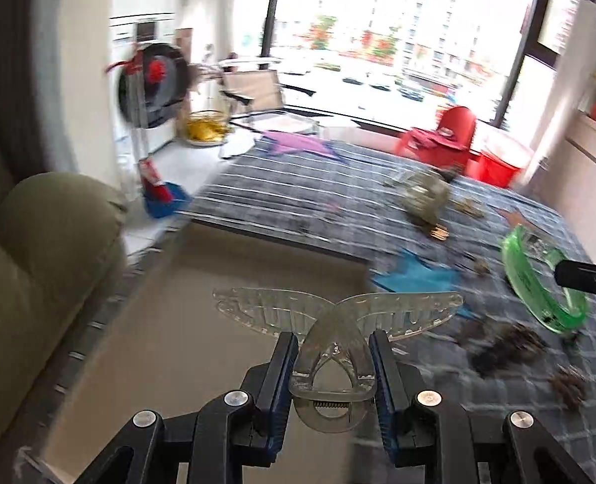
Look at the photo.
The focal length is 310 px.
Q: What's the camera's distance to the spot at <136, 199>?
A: The spot at <136, 199> lies at roughly 134.7 centimeters from the camera.
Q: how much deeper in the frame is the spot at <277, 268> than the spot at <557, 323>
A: The distance from the camera to the spot at <277, 268> minus the distance to the spot at <557, 323> comes out to 20.2 centimeters.
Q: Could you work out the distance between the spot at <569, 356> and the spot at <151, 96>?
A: The spot at <151, 96> lies at a distance from the spot at <569, 356> of about 199.2 centimeters.
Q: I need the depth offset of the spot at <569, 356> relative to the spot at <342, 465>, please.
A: From the camera, the spot at <569, 356> is more distant than the spot at <342, 465> by 7.4 centimeters.
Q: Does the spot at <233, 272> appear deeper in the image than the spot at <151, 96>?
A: Nope
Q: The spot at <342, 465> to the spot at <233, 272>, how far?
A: Taking depth into account, the spot at <342, 465> and the spot at <233, 272> are 21.1 centimeters apart.
